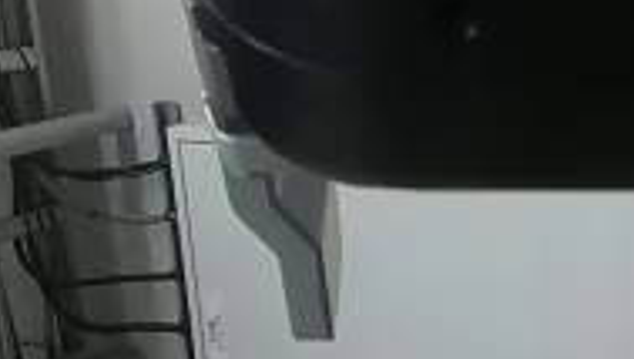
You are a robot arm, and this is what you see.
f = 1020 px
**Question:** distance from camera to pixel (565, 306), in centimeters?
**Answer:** It's 140.1 centimeters away.

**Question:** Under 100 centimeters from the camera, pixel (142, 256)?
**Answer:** no

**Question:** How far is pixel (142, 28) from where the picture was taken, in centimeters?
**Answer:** I'd estimate 203.5 centimeters.

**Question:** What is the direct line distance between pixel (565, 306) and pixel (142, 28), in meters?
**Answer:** The distance is about 1.036 meters.

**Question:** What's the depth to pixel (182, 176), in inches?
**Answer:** I'd estimate 67.8 inches.

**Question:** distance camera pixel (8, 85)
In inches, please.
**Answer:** It's 79.5 inches away.

